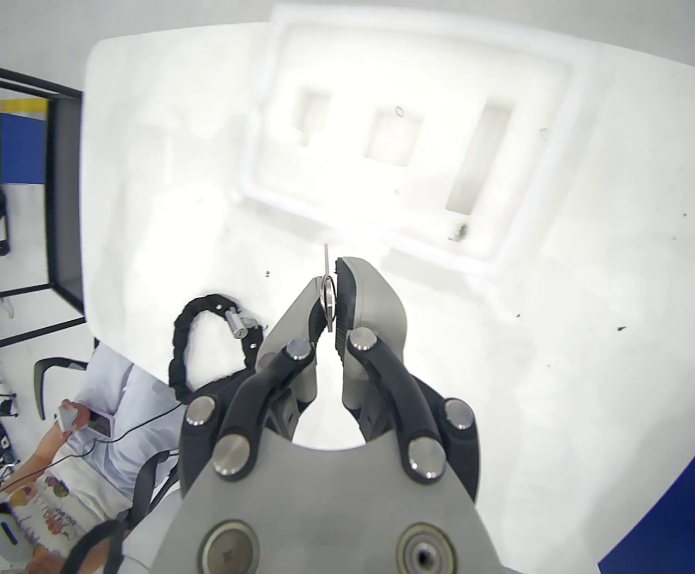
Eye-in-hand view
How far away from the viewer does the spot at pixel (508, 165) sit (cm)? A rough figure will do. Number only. 22
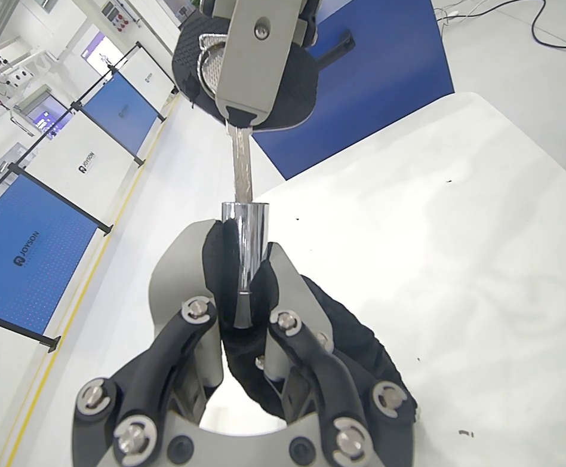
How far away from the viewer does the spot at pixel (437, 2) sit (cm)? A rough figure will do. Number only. 214
